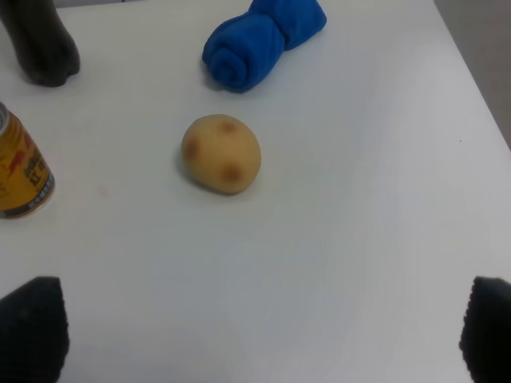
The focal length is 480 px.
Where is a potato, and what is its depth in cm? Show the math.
Position in the image: (222, 154)
Endpoints: (184, 135), (258, 171)
Apparent size = sqrt((258 - 184)^2 + (171 - 135)^2) = 82 px
Actual size: about 7.2 cm
Distance = focal length * actual size / apparent size = 480 * 7.2 / 82 = 42.1 cm
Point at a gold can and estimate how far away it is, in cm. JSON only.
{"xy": [20, 171], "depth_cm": 39.4}
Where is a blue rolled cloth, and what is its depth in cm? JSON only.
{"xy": [259, 39], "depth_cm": 49.2}
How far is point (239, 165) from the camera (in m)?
0.411
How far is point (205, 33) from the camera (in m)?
0.578
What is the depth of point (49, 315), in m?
0.109
